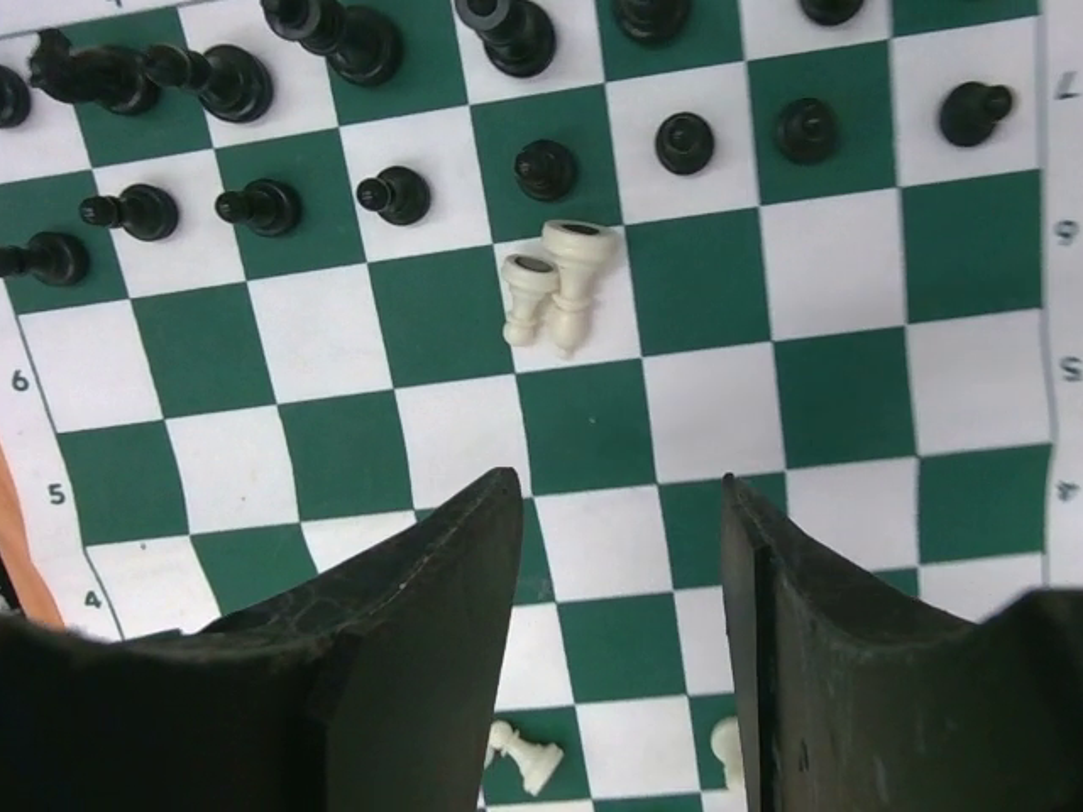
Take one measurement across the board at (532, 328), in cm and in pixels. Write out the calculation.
Actual size ≈ 20.1 cm
Edge pixels: (532, 80), (532, 738)
Size in pixels = 738 − 80 = 658 px
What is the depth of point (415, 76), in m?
0.193
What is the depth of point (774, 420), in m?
0.209
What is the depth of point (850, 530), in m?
0.215
